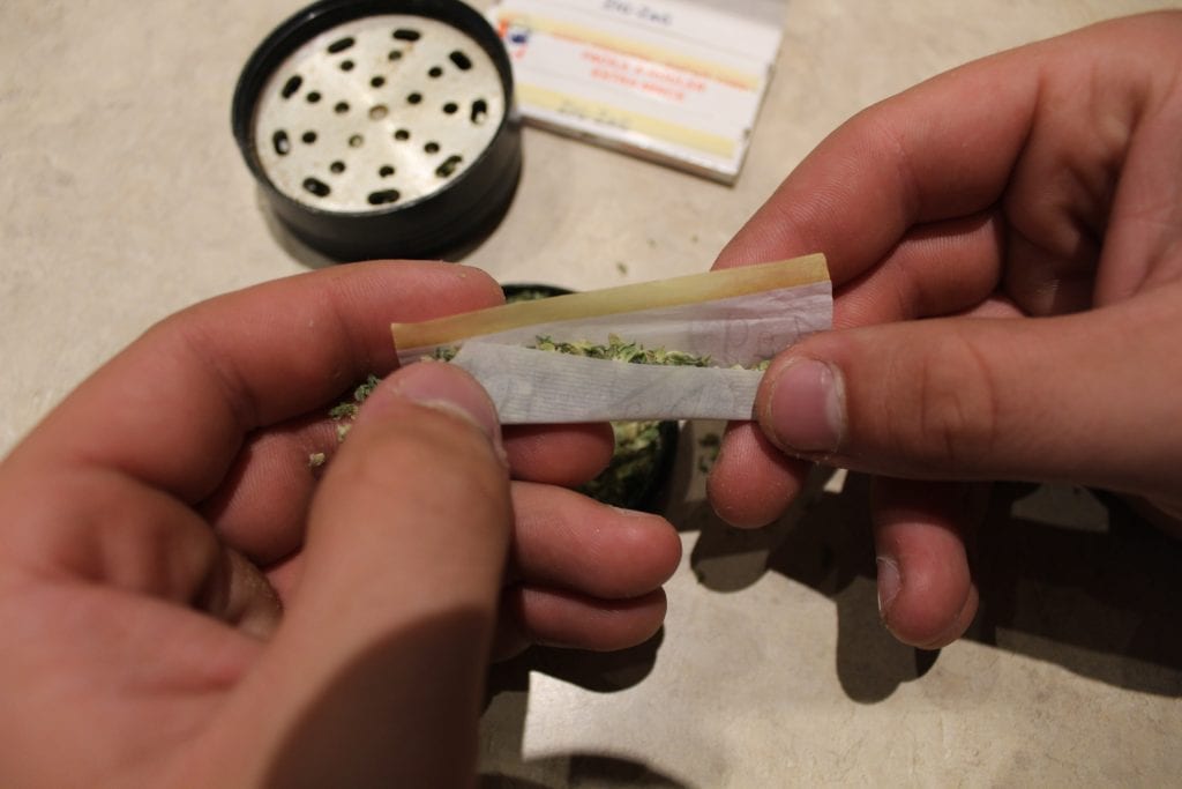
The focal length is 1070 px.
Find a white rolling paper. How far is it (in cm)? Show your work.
Position in the image: (641, 319)
Edges: (403, 362), (829, 319)
Span in pixels = sqrt((829 - 403)^2 + (362 - 319)^2) = 428 px
Real span ≈ 6.8 cm
Distance from the camera = focal length * real span / span in pixels = 1070 * 6.8 / 428 = 17.0 cm
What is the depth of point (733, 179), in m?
0.26
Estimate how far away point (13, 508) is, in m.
0.14
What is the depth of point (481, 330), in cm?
16.9
